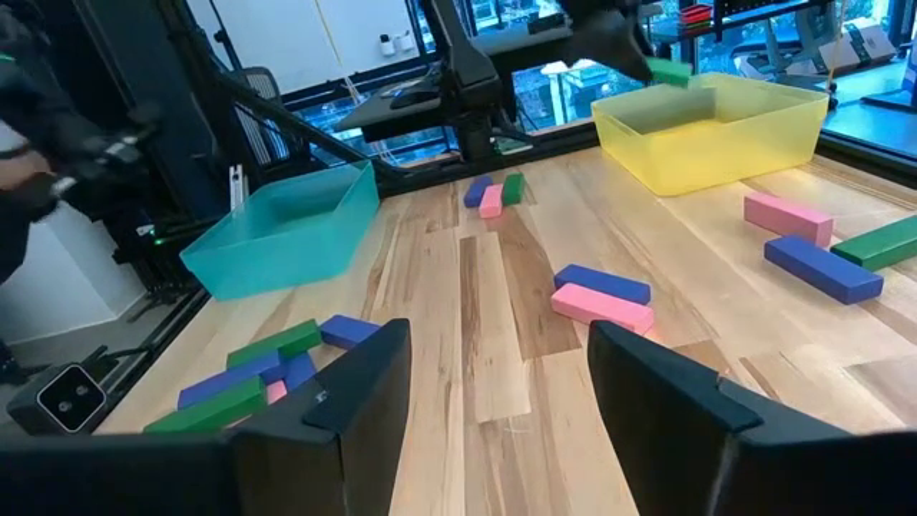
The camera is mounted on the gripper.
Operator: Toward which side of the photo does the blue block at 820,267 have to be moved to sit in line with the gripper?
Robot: Left.
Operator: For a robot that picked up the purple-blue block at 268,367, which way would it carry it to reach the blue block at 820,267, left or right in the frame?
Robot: Right.
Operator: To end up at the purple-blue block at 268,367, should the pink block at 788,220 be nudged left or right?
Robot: Left.
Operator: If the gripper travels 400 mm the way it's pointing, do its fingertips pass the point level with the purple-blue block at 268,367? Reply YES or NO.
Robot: YES.
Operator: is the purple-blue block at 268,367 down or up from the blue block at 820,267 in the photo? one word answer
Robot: Down.
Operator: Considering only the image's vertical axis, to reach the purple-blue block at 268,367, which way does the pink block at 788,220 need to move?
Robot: Down.
